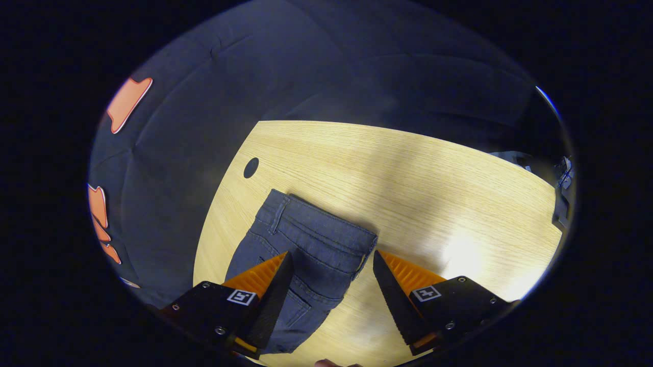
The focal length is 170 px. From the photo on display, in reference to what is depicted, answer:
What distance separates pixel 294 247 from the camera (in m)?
0.179

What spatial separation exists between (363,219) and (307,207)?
6.7 cm

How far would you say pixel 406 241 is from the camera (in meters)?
0.147

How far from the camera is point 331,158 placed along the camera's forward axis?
241mm

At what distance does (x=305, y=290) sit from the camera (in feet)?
0.487

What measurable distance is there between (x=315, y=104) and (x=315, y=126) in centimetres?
31.9

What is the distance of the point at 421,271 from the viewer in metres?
0.092

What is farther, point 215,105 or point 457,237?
point 215,105

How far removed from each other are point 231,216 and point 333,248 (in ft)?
0.908

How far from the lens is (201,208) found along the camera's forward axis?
402 mm

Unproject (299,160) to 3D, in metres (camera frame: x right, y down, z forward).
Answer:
(-0.047, -0.052, 0.274)

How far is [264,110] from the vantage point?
0.435m

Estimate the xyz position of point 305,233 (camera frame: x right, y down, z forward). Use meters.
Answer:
(-0.025, 0.059, 0.180)

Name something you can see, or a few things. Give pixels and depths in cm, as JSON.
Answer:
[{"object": "jeans", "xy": [301, 255], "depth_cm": 17.1}, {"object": "pale wooden bench", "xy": [408, 173], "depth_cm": 17.5}]

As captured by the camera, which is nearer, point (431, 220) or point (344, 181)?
point (431, 220)

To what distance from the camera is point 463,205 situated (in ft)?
0.419

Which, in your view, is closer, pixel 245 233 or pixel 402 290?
pixel 402 290

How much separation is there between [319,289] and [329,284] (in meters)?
0.014
